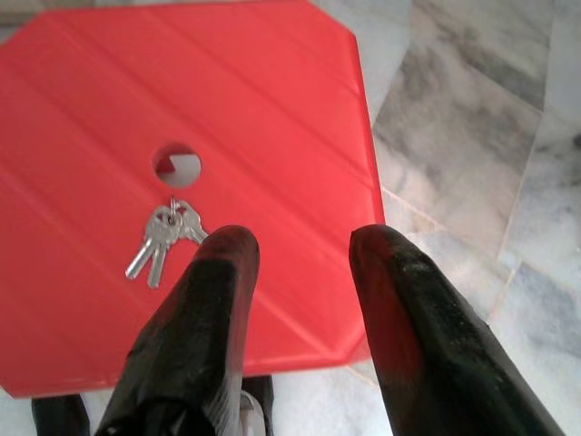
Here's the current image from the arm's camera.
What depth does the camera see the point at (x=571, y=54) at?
81.2 centimetres
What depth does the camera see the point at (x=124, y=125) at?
24.5 centimetres
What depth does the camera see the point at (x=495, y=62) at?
79.5 centimetres
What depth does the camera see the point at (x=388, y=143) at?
72.5 centimetres
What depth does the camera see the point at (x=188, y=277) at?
6.8 centimetres
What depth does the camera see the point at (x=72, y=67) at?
25.7 centimetres
